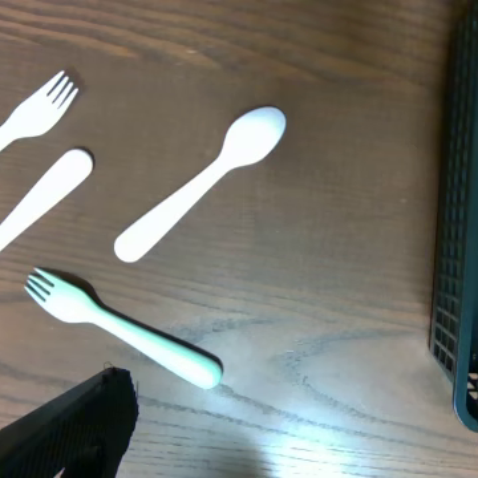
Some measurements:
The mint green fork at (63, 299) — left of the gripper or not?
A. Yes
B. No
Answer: A.
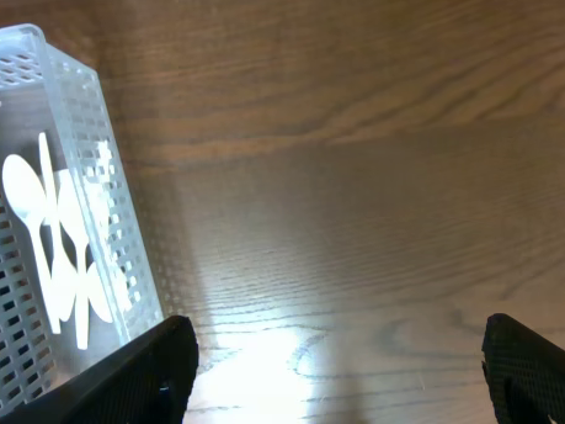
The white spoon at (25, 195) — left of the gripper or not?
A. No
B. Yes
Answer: B.
